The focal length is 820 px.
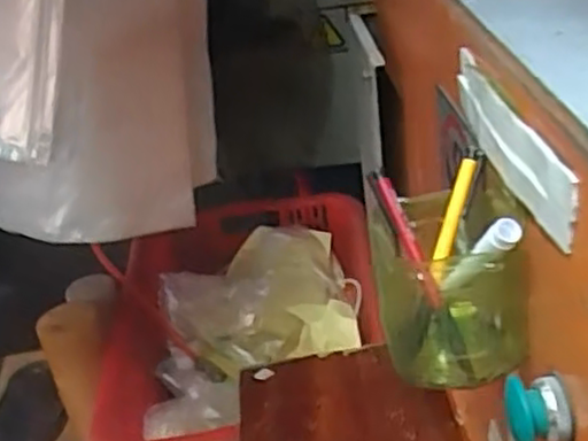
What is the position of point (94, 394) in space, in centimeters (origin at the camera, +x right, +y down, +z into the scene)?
(-24.3, 21.2, 100.3)

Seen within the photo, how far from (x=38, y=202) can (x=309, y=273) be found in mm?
538

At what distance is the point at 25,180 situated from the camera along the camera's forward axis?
70.0 cm

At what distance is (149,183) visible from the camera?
710 millimetres

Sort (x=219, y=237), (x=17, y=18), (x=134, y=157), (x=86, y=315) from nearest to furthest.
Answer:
(x=17, y=18) → (x=134, y=157) → (x=86, y=315) → (x=219, y=237)

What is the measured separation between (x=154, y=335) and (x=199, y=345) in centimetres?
6.6

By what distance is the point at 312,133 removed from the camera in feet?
4.832

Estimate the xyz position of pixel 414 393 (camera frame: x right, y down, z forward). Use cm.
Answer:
(11.6, 16.7, 79.0)

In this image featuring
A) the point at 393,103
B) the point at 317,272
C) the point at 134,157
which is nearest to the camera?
the point at 134,157

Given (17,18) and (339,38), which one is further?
(339,38)

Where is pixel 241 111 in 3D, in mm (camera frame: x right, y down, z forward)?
(-94, -194, 1469)

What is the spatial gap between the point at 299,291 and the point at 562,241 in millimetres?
826

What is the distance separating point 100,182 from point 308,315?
45.3cm

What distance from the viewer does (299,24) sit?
1.317m

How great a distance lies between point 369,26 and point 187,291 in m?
0.461

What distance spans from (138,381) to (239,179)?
2.118ft

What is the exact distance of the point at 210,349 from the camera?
1.155 m

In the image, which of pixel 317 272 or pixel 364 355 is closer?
pixel 364 355

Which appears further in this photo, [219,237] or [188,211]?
[219,237]

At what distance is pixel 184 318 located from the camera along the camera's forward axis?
1.108 metres

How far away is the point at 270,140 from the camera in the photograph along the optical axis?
149.9cm

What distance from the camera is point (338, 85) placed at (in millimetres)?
1390

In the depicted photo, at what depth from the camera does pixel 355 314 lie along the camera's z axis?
106.7cm
